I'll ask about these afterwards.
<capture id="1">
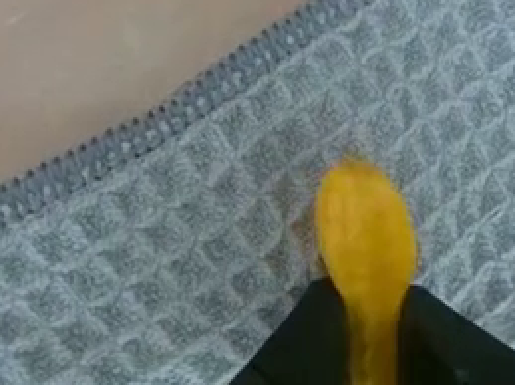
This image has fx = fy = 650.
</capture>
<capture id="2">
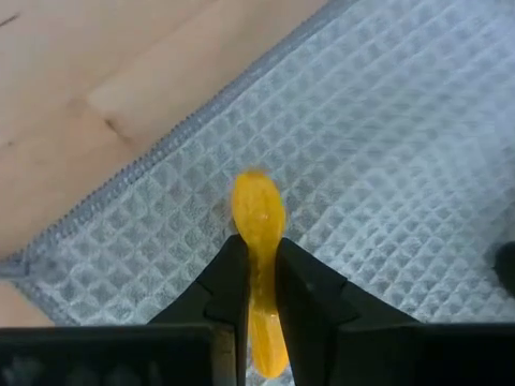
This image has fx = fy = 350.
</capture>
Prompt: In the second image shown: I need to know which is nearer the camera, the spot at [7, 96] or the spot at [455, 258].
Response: Looks like the spot at [7, 96].

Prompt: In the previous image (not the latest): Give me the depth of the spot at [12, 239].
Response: 10.0 cm.

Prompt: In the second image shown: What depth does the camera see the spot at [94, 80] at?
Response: I'd estimate 11.5 cm.

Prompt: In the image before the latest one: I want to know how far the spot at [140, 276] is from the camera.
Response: Estimated at 10.3 cm.

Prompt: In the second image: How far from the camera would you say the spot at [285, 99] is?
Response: 12.9 cm from the camera.

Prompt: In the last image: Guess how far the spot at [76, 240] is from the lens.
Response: Estimated at 10.5 cm.

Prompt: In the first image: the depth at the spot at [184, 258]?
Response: Roughly 10.3 cm from the viewpoint.

